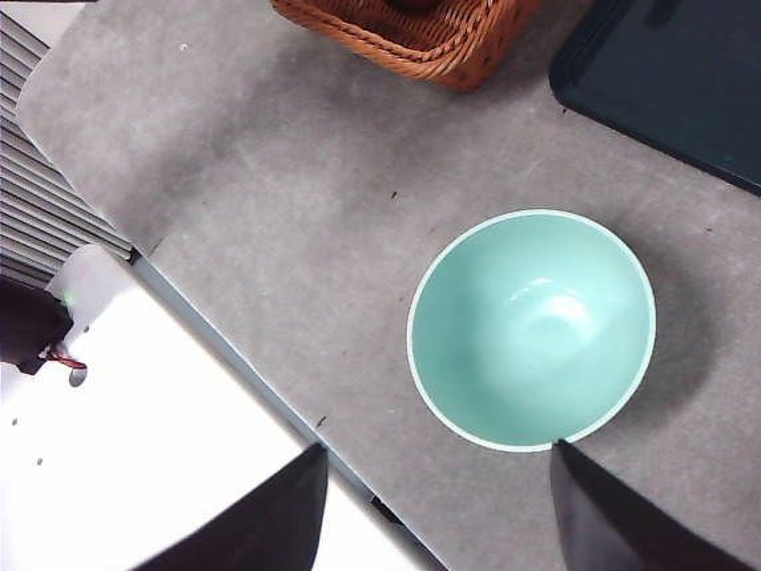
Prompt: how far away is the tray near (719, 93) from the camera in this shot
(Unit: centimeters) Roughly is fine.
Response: 34

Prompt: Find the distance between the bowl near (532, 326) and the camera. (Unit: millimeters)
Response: 336

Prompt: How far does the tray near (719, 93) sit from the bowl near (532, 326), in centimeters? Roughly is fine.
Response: 17

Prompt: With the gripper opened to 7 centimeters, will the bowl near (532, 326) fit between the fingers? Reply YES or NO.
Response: NO.

